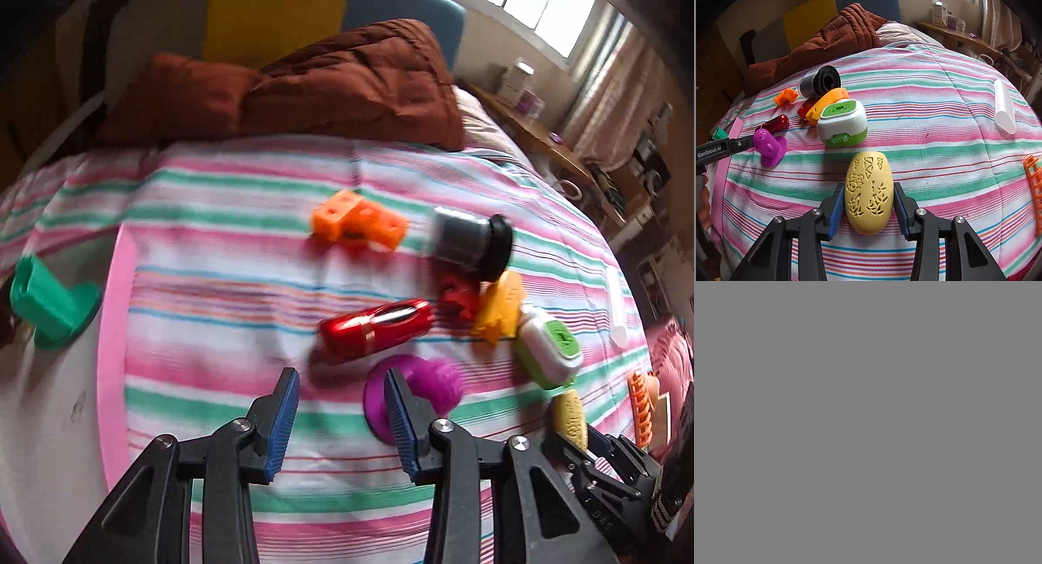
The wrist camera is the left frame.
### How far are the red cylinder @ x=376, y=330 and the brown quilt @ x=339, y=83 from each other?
260 mm

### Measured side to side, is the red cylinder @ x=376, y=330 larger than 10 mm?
yep

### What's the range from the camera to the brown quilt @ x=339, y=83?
213 mm

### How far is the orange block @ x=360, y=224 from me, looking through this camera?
181 mm

